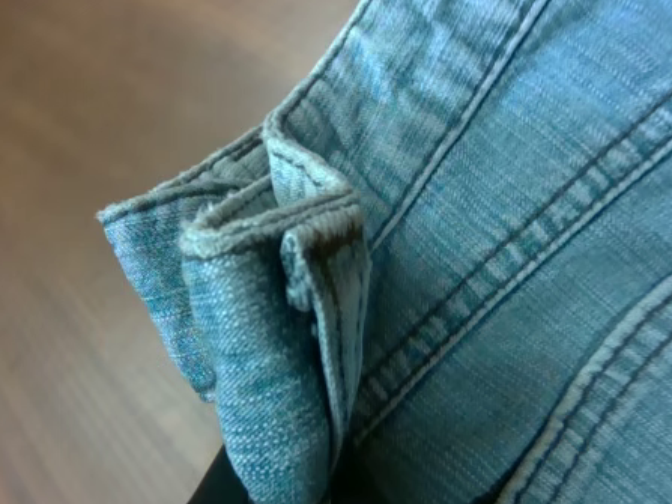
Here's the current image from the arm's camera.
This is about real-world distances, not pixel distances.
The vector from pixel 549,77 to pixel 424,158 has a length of 34 millimetres.
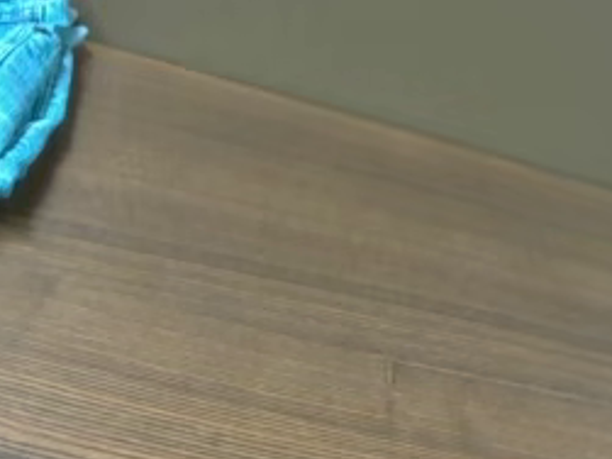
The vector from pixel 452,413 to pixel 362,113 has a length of 302 millimetres.
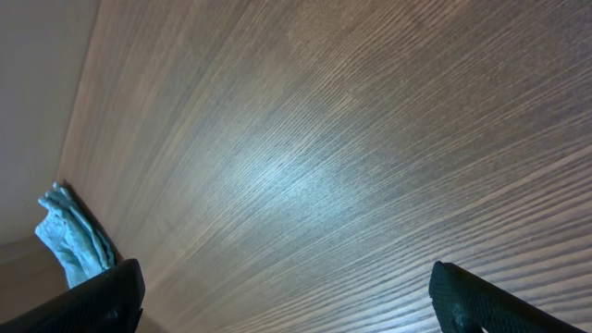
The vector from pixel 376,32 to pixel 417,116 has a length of 73 millimetres.
